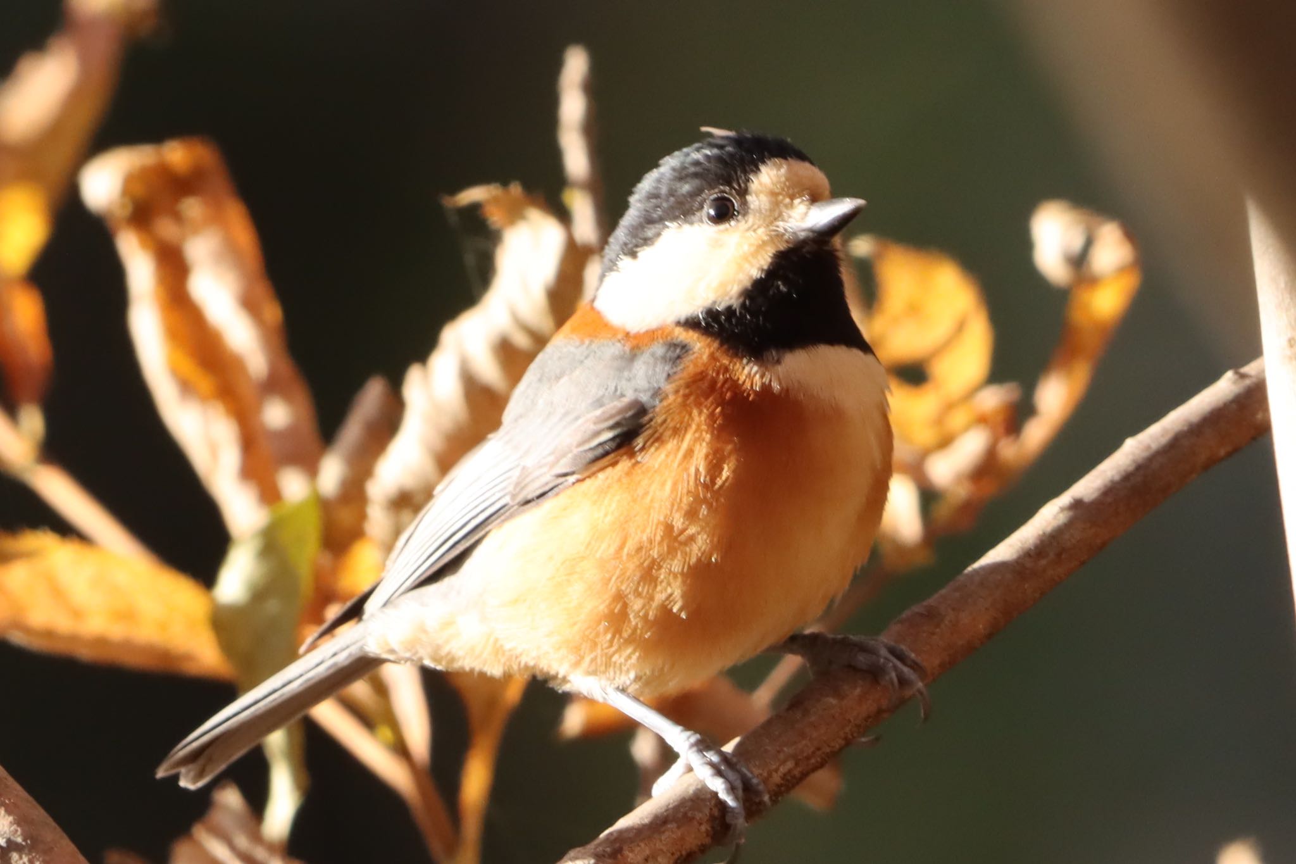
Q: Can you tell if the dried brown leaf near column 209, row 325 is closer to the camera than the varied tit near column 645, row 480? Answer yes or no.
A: no
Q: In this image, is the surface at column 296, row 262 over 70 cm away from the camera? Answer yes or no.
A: no
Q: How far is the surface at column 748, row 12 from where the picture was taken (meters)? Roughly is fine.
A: 0.33 m
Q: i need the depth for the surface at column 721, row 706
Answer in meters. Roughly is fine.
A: 0.27 m
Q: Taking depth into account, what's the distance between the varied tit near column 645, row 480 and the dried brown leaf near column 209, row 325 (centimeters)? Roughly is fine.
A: 8 cm
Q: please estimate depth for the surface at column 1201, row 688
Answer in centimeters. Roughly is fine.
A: 31 cm
